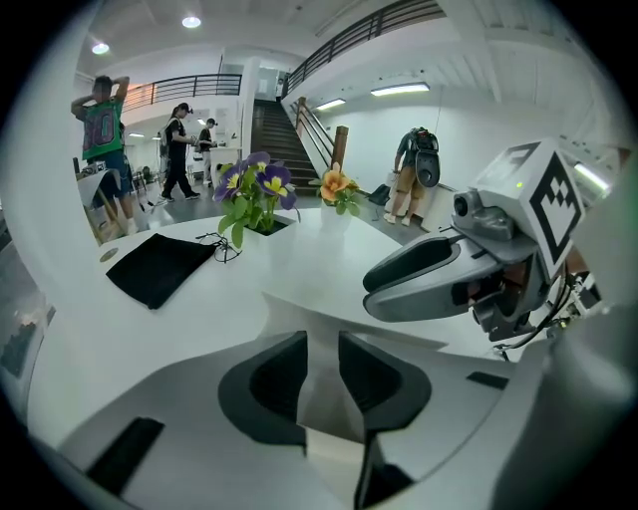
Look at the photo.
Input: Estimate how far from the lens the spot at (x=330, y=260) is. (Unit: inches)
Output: It's roughly 11 in from the lens.
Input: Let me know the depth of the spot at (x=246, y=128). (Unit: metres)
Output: Around 1.48 m.
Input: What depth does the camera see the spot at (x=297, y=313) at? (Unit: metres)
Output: That's 0.17 m.
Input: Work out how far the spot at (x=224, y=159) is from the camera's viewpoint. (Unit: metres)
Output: It's roughly 1.71 m from the lens.
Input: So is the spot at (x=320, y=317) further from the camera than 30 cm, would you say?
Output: No
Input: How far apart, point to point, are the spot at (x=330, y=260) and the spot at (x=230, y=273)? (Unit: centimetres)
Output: They're about 17 cm apart.
